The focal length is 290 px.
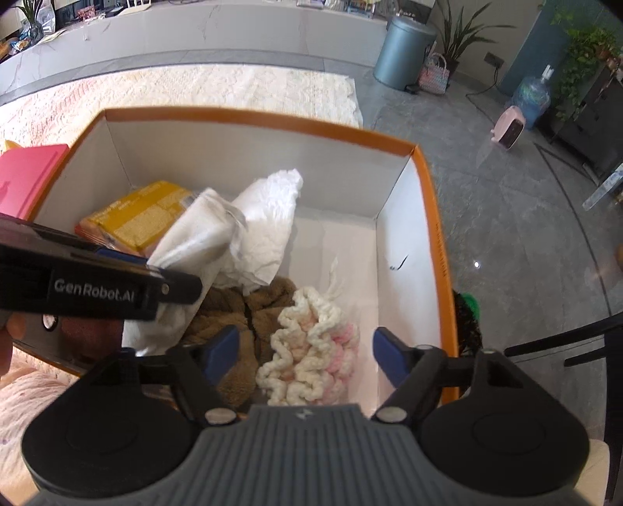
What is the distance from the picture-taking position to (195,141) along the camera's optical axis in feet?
0.758

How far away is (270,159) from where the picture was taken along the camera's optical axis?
0.250 meters

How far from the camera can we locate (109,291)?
0.360 feet

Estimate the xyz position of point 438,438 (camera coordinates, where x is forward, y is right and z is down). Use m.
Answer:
(0.048, 0.027, 0.036)

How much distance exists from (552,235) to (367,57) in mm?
1374

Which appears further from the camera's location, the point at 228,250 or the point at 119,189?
the point at 119,189

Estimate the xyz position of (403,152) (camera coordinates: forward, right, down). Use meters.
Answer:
(0.232, 0.083, -0.096)

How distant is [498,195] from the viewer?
3.524 feet

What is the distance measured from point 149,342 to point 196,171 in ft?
0.581

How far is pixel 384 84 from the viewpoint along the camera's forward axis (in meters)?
1.338

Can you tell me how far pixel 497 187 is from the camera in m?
1.102

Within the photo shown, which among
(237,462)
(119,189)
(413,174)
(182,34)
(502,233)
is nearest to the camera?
(237,462)

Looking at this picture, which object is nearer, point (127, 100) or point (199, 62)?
point (127, 100)

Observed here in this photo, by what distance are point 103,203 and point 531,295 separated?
1236mm

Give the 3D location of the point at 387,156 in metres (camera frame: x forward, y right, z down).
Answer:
(0.236, 0.069, -0.093)

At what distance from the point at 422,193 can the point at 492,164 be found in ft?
4.403

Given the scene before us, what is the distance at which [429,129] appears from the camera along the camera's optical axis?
3.928 feet

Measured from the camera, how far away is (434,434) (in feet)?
0.159

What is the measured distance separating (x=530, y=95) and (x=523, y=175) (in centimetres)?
84.7

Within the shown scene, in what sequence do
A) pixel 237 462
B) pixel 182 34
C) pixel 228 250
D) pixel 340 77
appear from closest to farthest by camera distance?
1. pixel 237 462
2. pixel 228 250
3. pixel 340 77
4. pixel 182 34

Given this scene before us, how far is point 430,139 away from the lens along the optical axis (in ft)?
3.790

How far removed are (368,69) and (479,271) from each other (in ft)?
4.197

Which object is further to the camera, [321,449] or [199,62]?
[199,62]
